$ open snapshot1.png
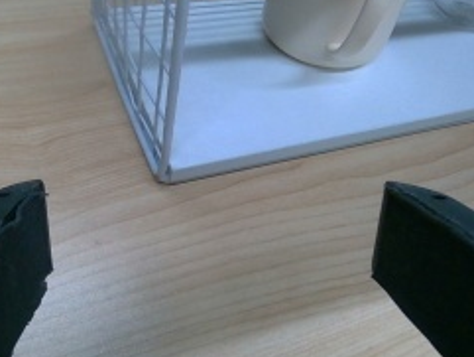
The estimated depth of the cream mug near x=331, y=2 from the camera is 25 cm.
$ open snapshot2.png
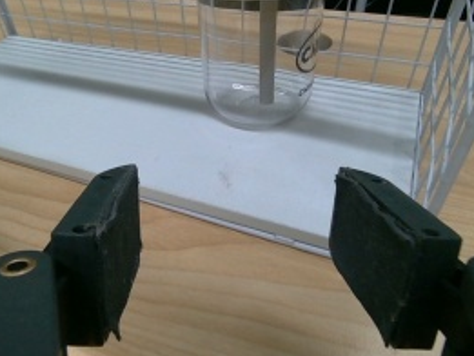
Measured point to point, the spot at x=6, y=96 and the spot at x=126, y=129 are 12 cm apart.
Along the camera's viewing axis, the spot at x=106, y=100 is 29 cm out.
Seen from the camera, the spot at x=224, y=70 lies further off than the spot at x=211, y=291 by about 4 cm.
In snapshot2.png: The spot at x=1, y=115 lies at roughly 28 cm from the camera.
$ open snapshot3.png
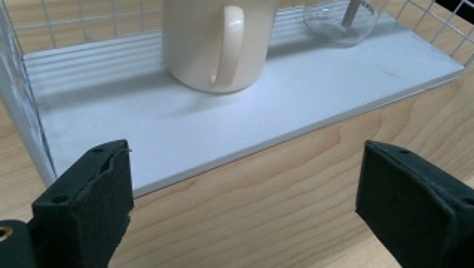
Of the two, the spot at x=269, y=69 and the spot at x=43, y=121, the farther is the spot at x=269, y=69.
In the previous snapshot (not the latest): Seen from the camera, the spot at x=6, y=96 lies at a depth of 30 cm.
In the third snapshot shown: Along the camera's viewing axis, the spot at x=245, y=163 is 24 cm out.
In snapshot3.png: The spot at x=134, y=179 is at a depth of 19 cm.
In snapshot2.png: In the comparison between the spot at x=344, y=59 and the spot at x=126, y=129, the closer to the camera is the spot at x=126, y=129.
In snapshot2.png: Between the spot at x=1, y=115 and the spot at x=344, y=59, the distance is 28 cm.
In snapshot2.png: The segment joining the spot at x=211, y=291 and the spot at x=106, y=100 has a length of 17 cm.
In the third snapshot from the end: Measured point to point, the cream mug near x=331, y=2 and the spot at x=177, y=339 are 20 cm apart.
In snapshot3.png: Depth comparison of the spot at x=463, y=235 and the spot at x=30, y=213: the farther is the spot at x=30, y=213.
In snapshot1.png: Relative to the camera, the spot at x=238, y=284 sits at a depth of 20 cm.
